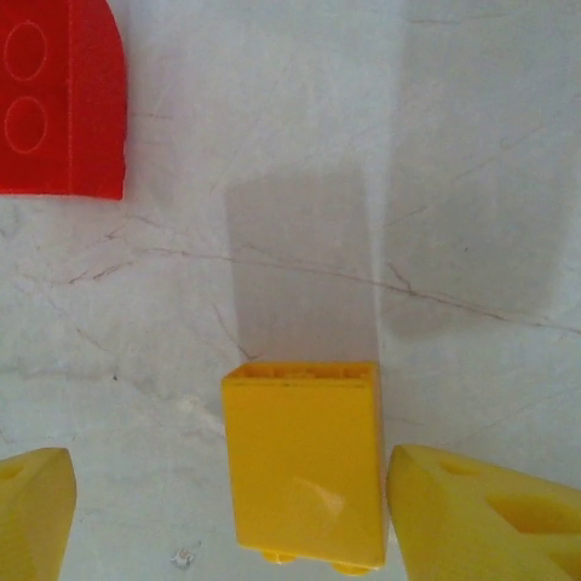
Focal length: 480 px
| the yellow brick at (304,460) horizontal side vs hand | Right. |
| lateral correction for the red brick at (45,97) | Left. |
| the red brick at (45,97) depth along approach from the gripper tips | 4.5 centimetres. |
| in-hand camera vertical offset from the gripper's centerline to the red brick at (45,97) | 6.5 centimetres up. |
